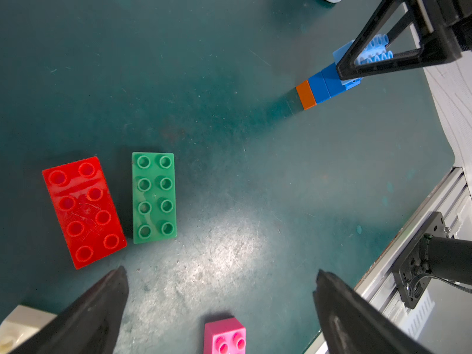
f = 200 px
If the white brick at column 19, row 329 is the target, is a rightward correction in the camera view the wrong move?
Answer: yes
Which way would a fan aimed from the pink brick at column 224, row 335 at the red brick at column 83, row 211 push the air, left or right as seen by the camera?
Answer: left
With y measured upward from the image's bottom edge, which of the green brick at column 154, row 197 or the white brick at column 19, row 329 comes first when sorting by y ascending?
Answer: the white brick
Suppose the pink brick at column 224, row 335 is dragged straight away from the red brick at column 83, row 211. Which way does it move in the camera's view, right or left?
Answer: right
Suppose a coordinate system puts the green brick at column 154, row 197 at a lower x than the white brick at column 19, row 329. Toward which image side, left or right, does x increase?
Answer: left
